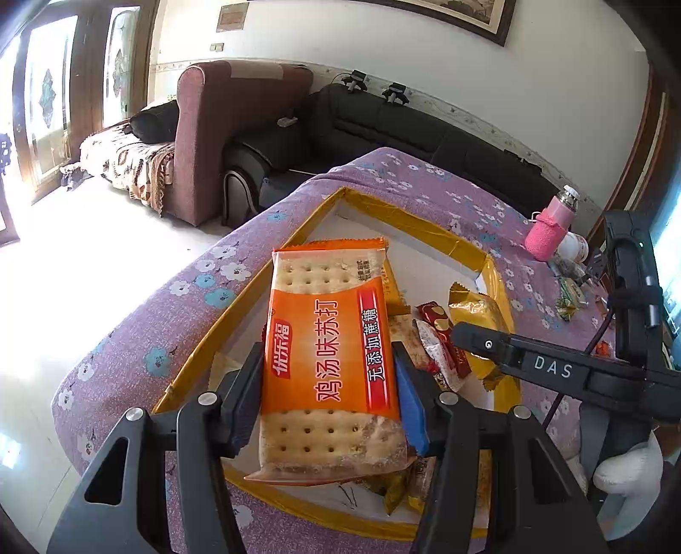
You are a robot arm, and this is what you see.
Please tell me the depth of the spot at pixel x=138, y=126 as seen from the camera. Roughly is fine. Approximately 114 centimetres.
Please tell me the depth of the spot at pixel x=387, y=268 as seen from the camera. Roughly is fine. Approximately 24 centimetres.
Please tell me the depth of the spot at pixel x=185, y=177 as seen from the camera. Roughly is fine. Approximately 115 centimetres.
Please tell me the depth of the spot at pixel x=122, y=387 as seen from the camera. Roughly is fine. Approximately 12 centimetres.
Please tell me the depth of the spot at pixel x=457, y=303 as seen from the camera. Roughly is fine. Approximately 18 centimetres.
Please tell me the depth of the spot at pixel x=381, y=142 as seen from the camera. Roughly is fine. Approximately 136 centimetres.
